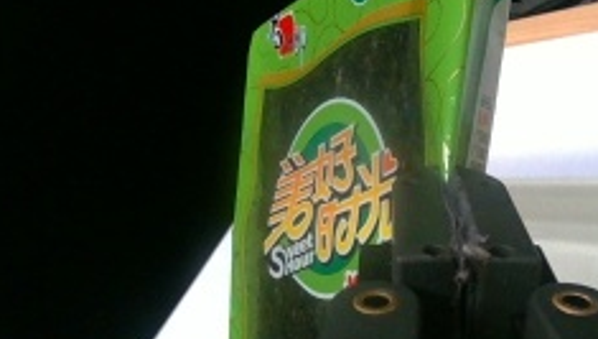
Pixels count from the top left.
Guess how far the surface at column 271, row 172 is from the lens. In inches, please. Roughly 7.1 in.
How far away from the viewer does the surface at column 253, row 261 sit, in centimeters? Roughly 18.0 cm.
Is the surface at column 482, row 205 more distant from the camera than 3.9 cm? Yes.
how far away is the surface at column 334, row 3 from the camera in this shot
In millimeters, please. Roughly 155 mm.
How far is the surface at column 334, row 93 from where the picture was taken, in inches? Roughly 6.0 in.
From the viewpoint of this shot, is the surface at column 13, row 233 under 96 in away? Yes.
